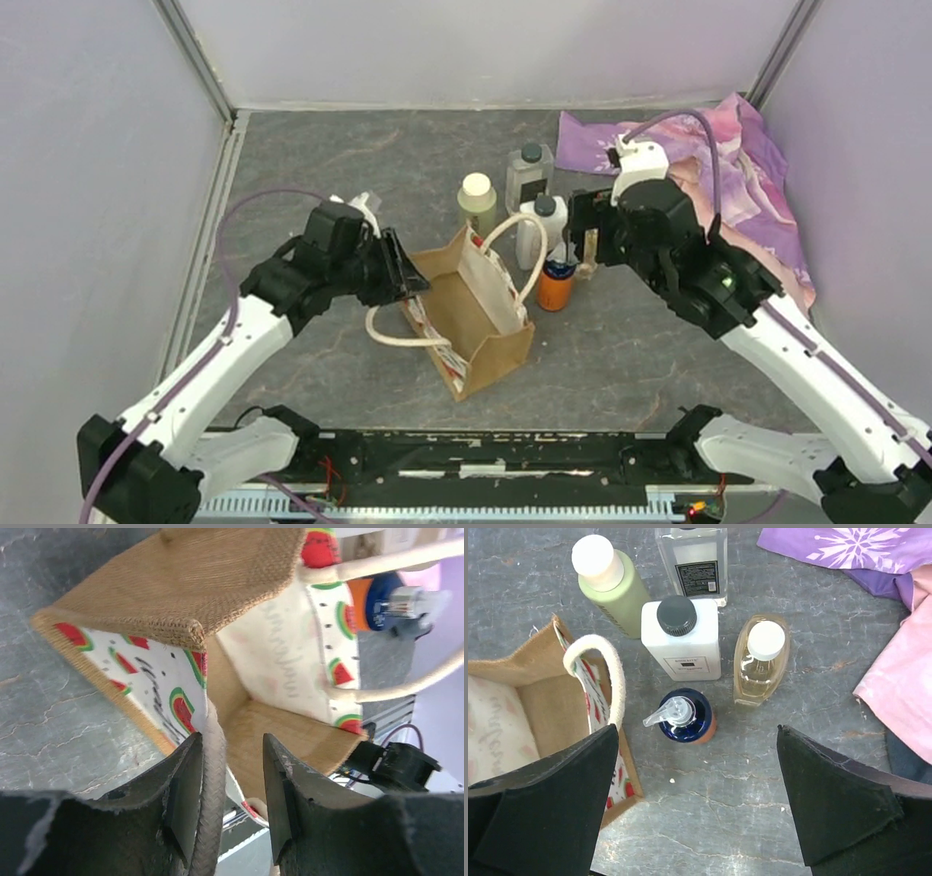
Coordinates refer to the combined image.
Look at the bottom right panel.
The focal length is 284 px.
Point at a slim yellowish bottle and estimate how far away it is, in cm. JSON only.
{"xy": [760, 659], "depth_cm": 25.0}
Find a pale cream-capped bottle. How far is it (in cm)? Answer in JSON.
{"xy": [606, 582], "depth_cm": 31.1}
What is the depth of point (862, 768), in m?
0.091
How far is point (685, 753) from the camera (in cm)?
40.9
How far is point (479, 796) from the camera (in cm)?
6.0
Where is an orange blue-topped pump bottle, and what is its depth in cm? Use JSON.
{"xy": [685, 718], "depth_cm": 25.6}
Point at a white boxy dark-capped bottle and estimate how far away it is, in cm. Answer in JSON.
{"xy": [680, 637], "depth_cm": 26.6}
